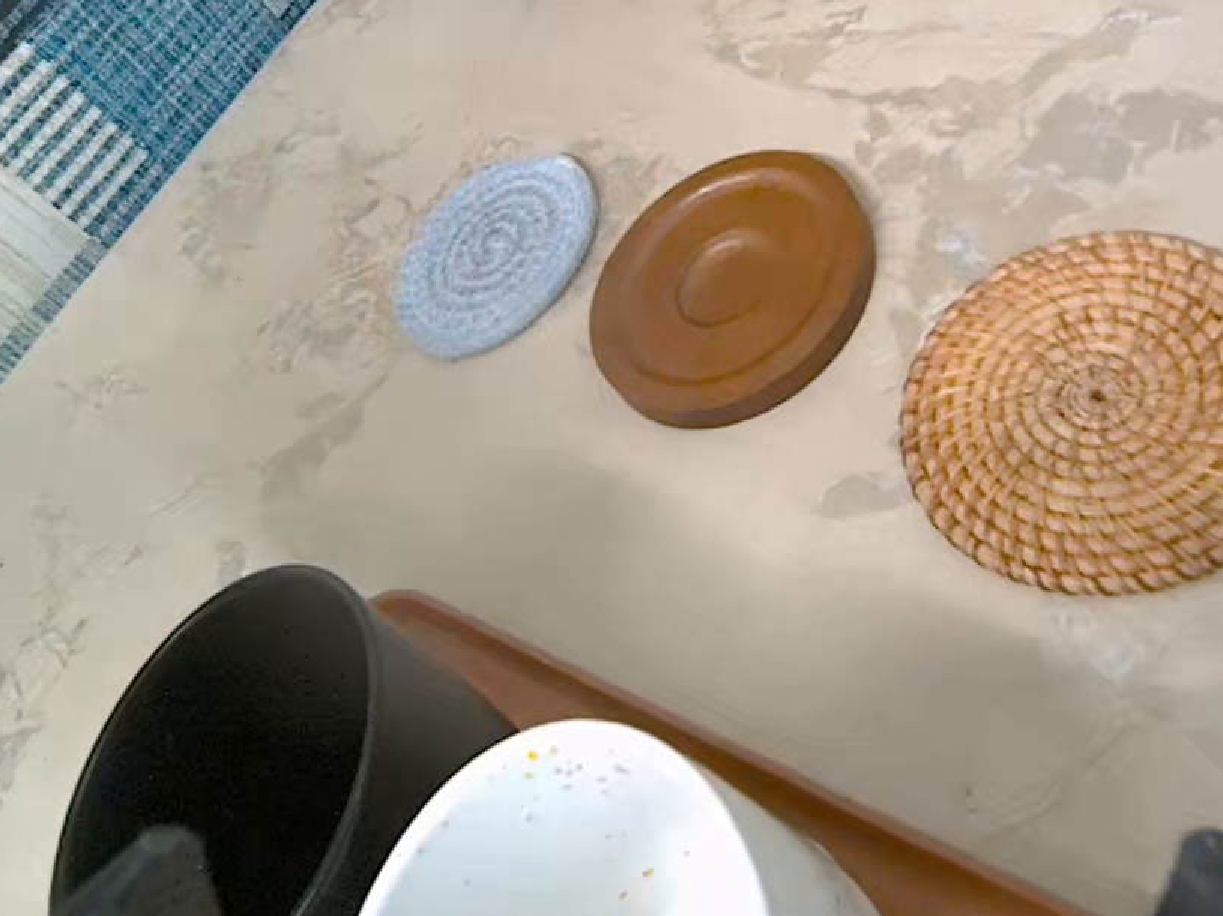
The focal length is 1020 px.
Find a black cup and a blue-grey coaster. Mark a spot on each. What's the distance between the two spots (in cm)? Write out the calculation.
Black cup: at (286, 733), depth ≈ 26.1 cm
Blue-grey coaster: at (496, 251), depth ≈ 44.7 cm
Offset in the image plane ≈ 13.0 cm
Depth offset = 44.7 - 26.1 = 18.6 cm
Distance = √(offset in the image plane² + depth offset²) = √(13.0² + 18.6²) = 22.7 cm
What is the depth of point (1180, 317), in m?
0.280
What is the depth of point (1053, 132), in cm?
34.4
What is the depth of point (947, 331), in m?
0.314
